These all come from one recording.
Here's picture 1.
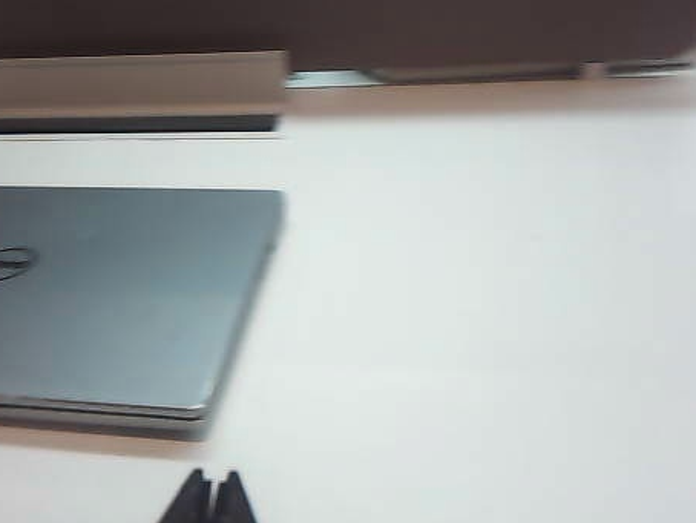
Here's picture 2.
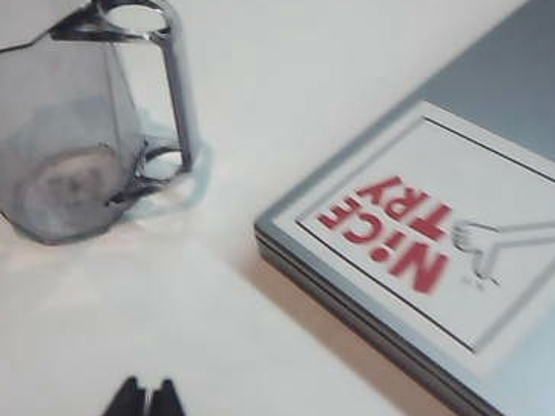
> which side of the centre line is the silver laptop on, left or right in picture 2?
right
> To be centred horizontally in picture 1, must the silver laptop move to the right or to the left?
right
